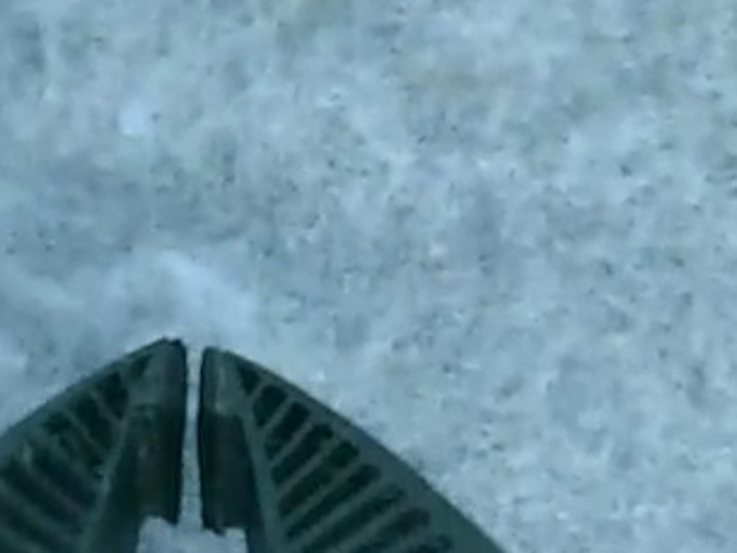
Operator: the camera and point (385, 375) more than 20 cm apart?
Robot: No.
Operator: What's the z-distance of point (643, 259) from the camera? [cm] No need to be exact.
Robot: 14
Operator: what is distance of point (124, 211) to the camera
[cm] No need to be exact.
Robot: 13
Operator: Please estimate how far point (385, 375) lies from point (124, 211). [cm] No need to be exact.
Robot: 4
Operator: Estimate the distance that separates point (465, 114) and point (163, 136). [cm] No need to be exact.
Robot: 4
